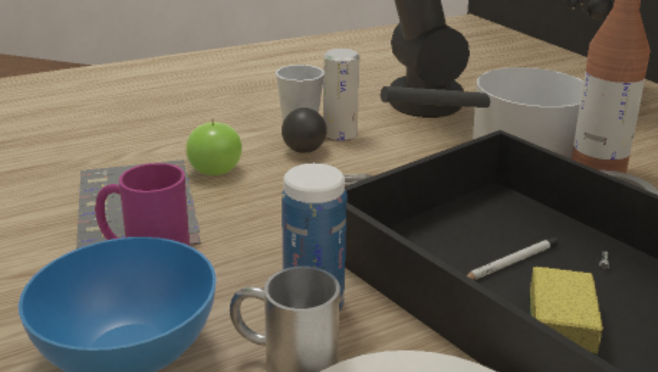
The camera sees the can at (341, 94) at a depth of 109 centimeters.
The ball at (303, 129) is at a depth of 105 centimeters.
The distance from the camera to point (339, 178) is 70 centimeters.
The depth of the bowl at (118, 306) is 75 centimeters.
